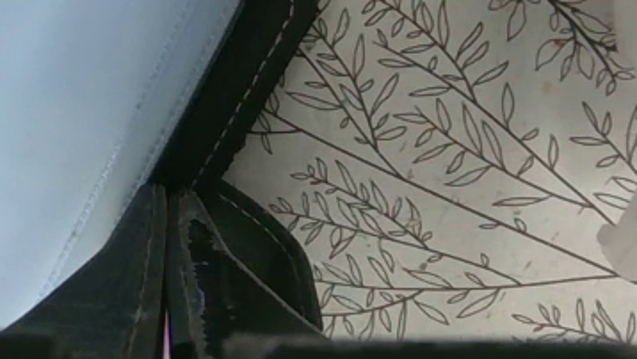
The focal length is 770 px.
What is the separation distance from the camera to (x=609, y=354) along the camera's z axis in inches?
1.47

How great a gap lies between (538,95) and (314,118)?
39mm

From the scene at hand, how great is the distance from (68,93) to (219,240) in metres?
0.05

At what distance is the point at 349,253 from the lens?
0.15 m

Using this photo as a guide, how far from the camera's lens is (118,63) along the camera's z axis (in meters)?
0.14

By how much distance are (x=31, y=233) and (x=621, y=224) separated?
4.31 inches

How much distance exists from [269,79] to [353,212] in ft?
0.10

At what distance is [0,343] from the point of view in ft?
0.11

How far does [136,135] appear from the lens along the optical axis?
14.0 centimetres

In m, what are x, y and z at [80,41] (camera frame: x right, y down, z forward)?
(-0.043, -0.025, 0.134)

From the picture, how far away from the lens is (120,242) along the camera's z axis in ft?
0.36

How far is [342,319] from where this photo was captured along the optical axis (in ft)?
0.52

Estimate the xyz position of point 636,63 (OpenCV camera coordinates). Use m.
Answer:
(0.052, -0.020, 0.138)

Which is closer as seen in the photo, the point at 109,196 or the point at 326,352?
the point at 326,352

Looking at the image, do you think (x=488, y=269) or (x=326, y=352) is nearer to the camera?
(x=326, y=352)

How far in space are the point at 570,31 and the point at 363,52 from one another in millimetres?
34

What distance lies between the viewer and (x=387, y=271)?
0.508 ft

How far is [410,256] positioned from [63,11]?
8.0 centimetres

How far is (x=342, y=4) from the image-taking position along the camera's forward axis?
5.46 inches

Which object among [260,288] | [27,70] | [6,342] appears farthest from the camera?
[27,70]

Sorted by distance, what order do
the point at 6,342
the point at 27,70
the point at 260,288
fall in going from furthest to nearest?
1. the point at 27,70
2. the point at 260,288
3. the point at 6,342

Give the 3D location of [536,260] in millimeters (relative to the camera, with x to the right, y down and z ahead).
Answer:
(38, 14, 152)
